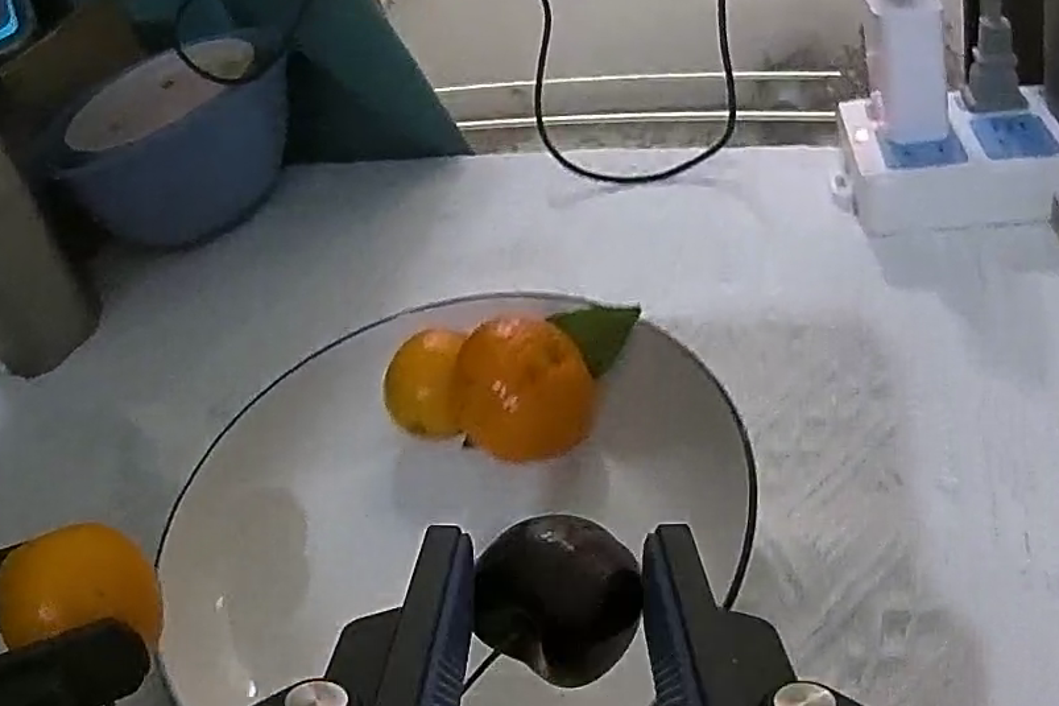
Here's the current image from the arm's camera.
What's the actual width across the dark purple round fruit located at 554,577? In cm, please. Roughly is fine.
Around 3 centimetres across.
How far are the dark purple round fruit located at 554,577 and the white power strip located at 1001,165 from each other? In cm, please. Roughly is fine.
Somewhere around 25 centimetres.
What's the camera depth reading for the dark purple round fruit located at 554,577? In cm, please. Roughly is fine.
Roughly 12 centimetres from the viewpoint.
